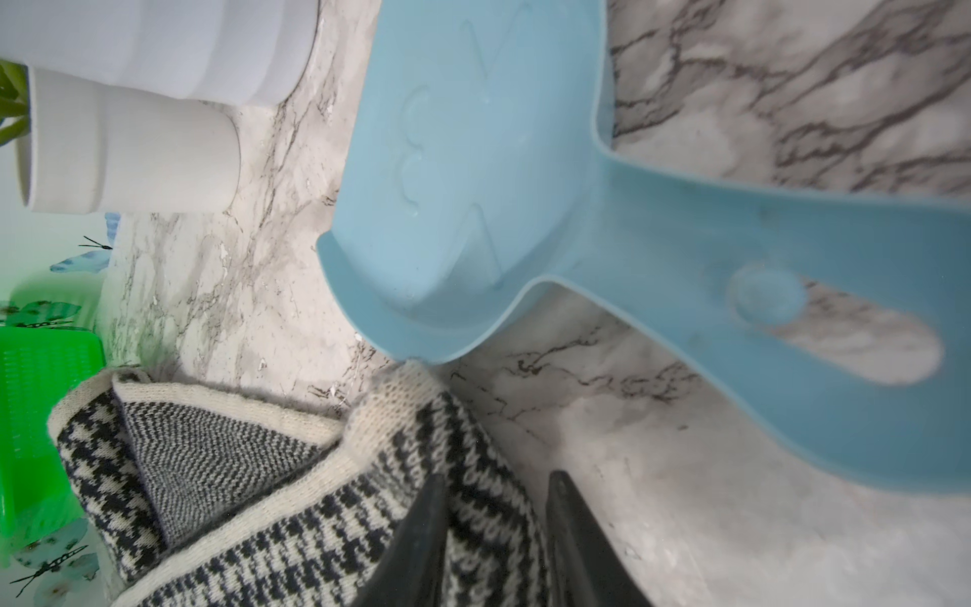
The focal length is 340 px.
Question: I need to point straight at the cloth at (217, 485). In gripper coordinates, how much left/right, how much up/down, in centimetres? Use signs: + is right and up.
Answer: [-20.6, -14.2]

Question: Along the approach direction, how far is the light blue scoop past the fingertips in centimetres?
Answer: 6.6

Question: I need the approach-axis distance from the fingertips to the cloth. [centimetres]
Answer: 10.7

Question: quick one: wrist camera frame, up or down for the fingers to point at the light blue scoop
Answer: up

